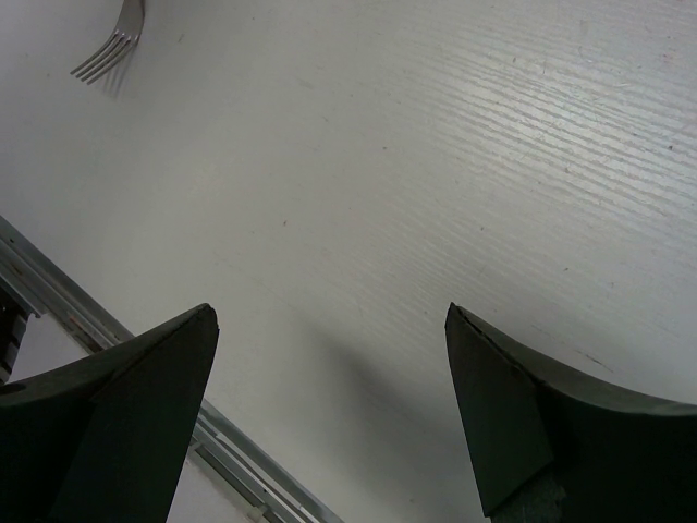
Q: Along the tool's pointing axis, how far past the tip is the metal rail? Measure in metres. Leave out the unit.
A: 0.141
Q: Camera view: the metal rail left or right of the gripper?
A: left
